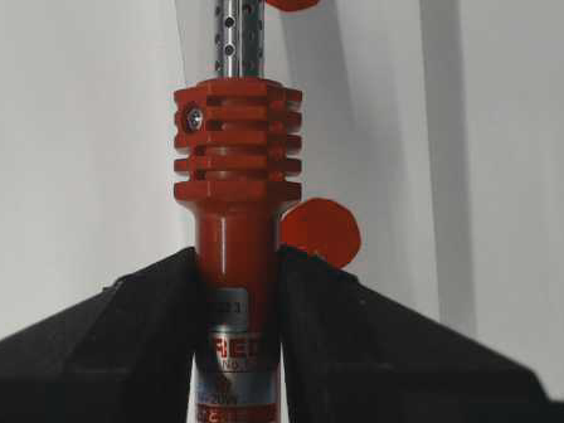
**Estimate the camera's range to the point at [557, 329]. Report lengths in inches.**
The point at [557, 329] sits 8.8 in from the camera.

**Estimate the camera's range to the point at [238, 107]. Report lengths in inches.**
The point at [238, 107] sits 5.8 in from the camera.

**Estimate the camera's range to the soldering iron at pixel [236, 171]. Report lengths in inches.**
The soldering iron at pixel [236, 171] sits 5.8 in from the camera.

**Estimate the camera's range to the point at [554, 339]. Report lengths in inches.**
The point at [554, 339] sits 8.8 in from the camera.

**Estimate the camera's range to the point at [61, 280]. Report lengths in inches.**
The point at [61, 280] sits 8.3 in from the camera.

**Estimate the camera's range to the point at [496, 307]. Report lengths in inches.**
The point at [496, 307] sits 8.7 in from the camera.

